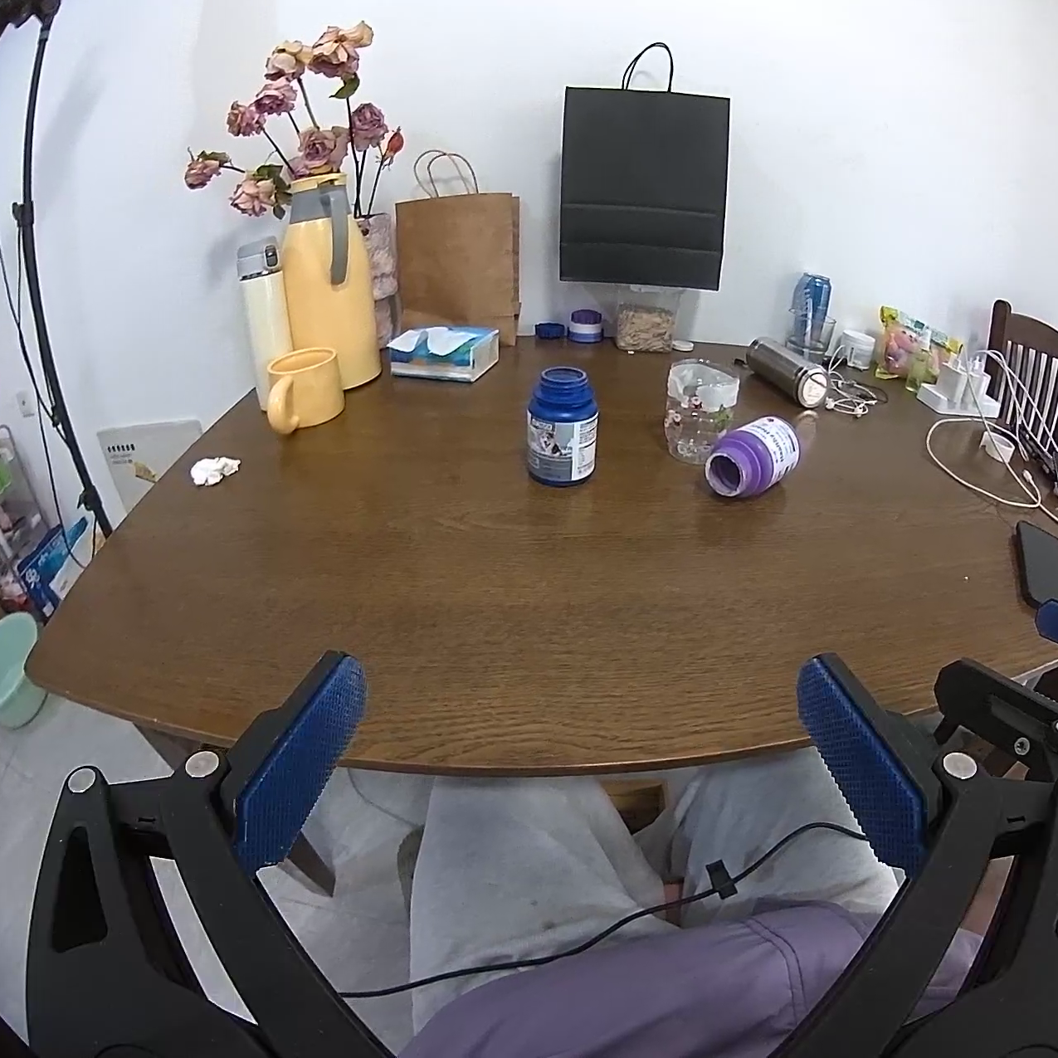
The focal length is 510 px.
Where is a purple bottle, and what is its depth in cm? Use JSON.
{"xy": [756, 453], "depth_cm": 43.1}
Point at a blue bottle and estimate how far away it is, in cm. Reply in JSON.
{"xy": [563, 407], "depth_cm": 42.7}
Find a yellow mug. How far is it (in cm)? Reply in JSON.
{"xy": [304, 377], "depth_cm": 52.4}
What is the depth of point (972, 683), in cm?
10.8
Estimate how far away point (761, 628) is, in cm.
33.4
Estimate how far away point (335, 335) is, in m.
0.598
